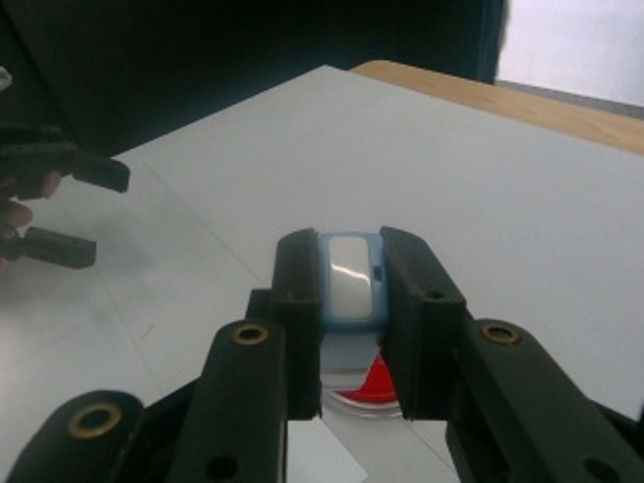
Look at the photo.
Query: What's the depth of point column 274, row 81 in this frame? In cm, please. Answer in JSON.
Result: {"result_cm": 135}
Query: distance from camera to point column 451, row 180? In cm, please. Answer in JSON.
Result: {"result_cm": 37}
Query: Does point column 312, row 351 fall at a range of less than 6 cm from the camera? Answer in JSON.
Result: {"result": false}
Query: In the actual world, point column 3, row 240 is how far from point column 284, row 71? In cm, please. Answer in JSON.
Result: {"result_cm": 123}
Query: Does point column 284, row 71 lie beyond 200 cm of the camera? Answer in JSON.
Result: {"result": false}
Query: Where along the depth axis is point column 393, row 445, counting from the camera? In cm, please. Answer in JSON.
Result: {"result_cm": 21}
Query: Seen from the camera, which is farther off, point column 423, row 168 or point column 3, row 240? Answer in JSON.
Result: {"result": "point column 423, row 168"}
